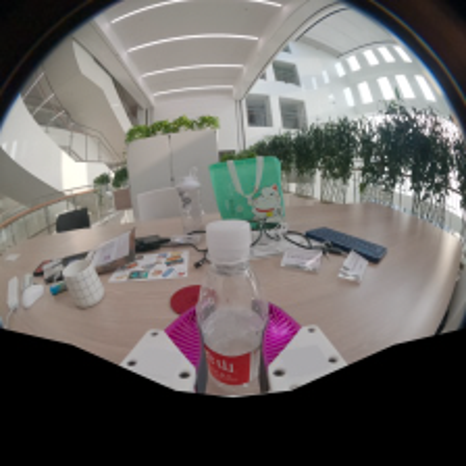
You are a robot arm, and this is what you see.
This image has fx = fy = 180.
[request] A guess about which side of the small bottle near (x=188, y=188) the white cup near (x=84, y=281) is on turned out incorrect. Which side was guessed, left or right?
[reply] Right
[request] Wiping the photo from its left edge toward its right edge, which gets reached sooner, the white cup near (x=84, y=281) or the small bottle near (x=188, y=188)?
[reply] The white cup
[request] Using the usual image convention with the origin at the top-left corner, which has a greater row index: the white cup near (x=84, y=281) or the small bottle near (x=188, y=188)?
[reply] The white cup
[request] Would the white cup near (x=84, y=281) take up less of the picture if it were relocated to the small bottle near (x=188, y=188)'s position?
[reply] Yes
